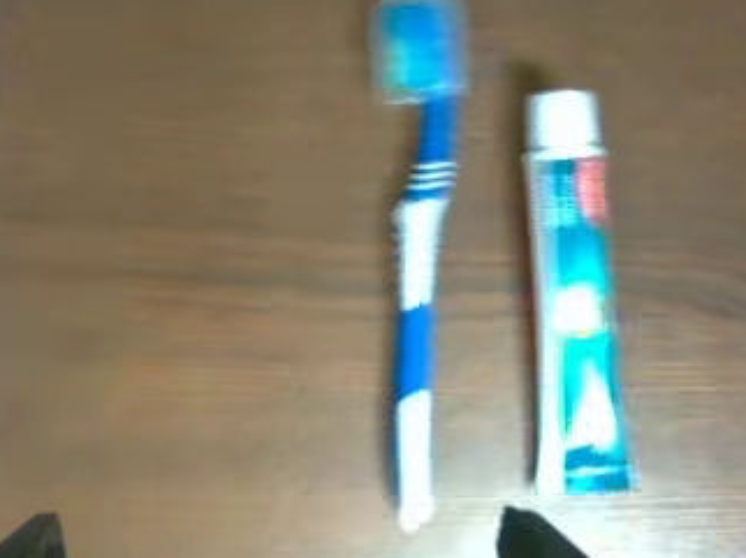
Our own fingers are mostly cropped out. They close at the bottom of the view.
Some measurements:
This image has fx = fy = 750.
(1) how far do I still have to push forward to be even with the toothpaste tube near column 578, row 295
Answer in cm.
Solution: 16.2 cm
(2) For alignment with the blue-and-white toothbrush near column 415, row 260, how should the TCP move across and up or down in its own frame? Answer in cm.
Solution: 5.2 cm to the right and 3.2 cm down
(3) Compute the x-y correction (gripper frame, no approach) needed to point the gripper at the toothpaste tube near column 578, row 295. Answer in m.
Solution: 0.107 m to the right and 0.041 m down
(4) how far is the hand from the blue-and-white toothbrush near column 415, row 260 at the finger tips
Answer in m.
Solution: 0.180 m
